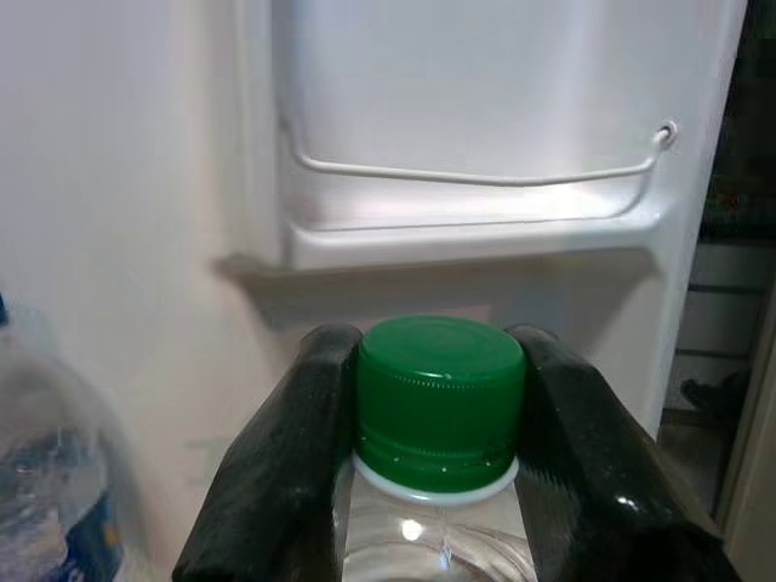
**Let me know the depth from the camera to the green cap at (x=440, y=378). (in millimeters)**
71 millimeters, roughly.

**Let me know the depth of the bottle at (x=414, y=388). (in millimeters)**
71 millimeters, roughly.

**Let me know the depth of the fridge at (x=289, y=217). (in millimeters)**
200 millimeters, roughly.

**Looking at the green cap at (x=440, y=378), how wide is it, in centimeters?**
roughly 2.5 centimeters

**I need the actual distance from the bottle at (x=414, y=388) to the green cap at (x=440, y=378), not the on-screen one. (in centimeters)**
Estimated: 0.4 centimeters.

